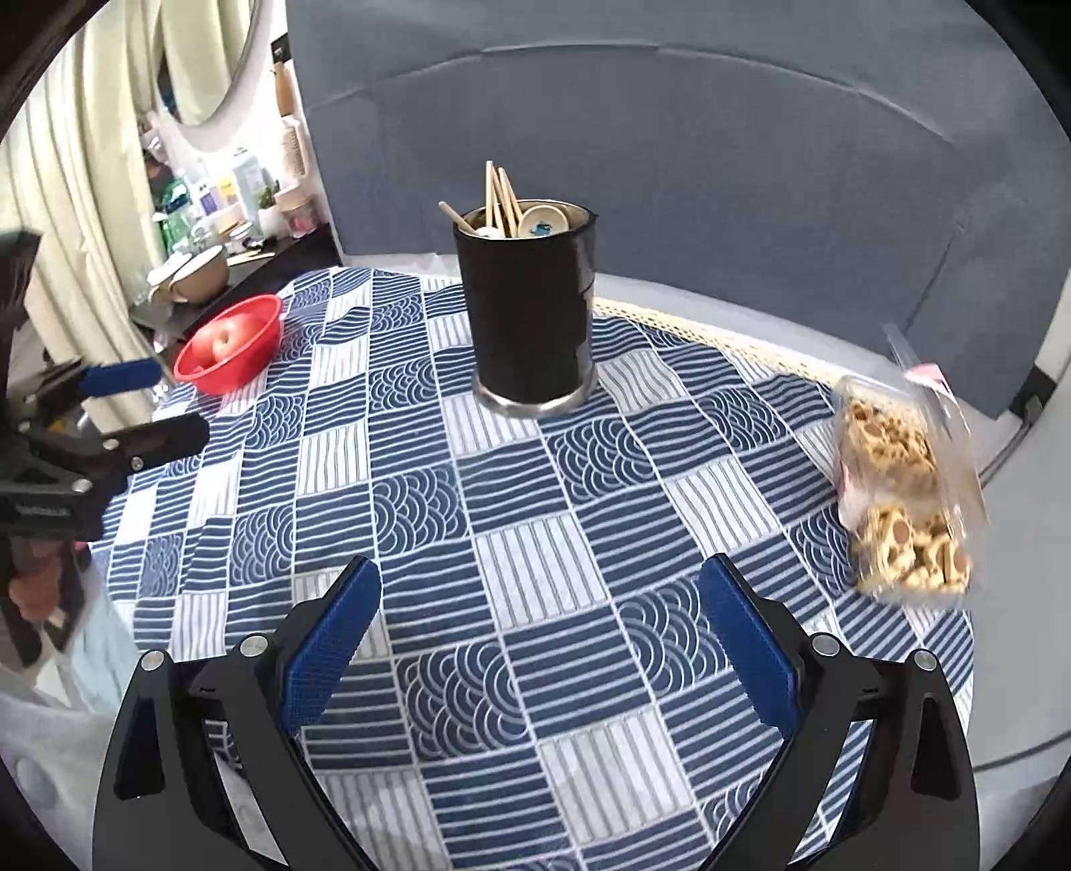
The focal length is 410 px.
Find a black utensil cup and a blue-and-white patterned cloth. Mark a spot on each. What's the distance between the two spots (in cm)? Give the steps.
Black utensil cup: pixel (529, 289), depth ≈ 26.9 cm
Blue-and-white patterned cloth: pixel (541, 703), depth ≈ 21.0 cm
Difference in the image plane ≈ 25.9 cm
Depth difference = 26.9 − 21.0 = 5.9 cm
Total distance = √(difference in the image plane² + depth difference²) = √(25.9² + 5.9²) = 26.6 cm
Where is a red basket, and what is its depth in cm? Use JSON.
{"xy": [232, 373], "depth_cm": 38.8}
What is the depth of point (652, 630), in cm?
23.3
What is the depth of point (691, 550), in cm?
26.5
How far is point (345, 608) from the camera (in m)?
0.090
